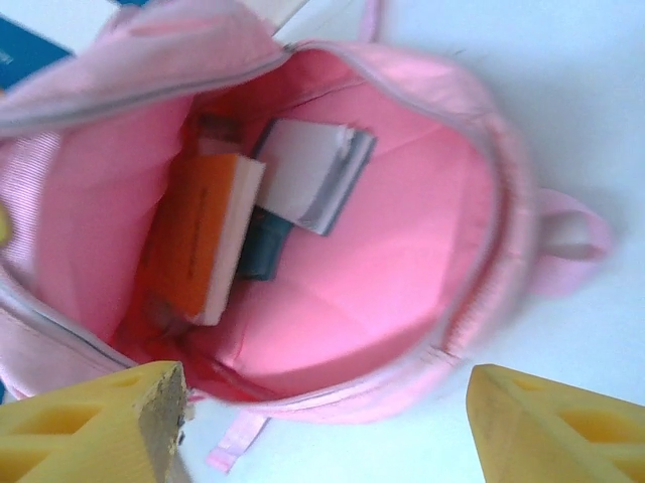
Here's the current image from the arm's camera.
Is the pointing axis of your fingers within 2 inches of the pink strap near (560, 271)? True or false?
false

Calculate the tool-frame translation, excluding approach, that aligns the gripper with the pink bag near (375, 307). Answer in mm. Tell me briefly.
It's 37 millimeters right and 103 millimeters down.

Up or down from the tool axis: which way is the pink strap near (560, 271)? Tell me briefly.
It's down in the gripper's frame.

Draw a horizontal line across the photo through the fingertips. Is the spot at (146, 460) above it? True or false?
False.

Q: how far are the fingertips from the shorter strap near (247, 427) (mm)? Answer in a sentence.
The straight-line distance between the gripper tips and the shorter strap near (247, 427) is 338 millimeters.

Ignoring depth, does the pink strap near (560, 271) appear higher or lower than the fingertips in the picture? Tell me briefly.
In the picture, the pink strap near (560, 271) appears higher than the fingertips.

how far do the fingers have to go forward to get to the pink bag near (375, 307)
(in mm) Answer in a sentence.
The forward distance from the fingertips along the tool axis to the pink bag near (375, 307) is 171 millimeters.

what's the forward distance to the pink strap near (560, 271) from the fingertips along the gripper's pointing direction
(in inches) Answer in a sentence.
The along-axis distance from the fingertips to the pink strap near (560, 271) works out to 5.1 inches.

